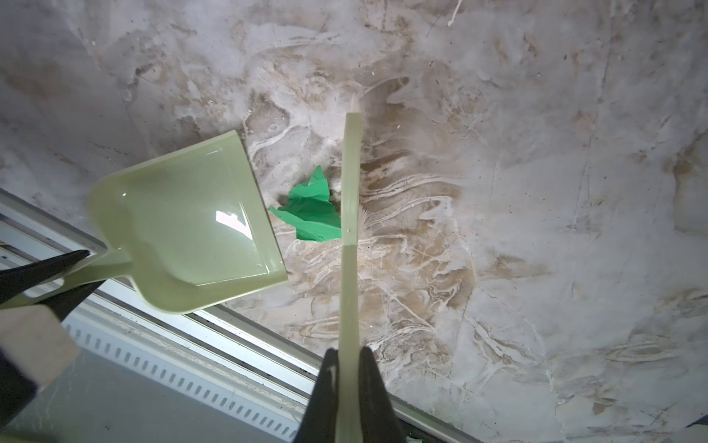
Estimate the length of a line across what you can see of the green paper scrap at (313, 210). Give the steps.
Physical size: about 5.6 cm
Endpoints: (293, 187), (337, 238)
Apparent size = sqrt((337 - 293)^2 + (238 - 187)^2) = 67 px
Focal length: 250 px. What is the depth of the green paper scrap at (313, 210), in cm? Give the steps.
Depth = focal length * physical size / apparent size = 250 * 5.6 / 67 = 20.9 cm
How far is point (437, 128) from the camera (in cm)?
19.4
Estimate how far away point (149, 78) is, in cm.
18.9
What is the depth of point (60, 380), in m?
0.303
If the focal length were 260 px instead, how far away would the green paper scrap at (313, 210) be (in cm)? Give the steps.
Depth = focal length * physical size / apparent size = 260 * 5.6 / 67 = 21.7 cm
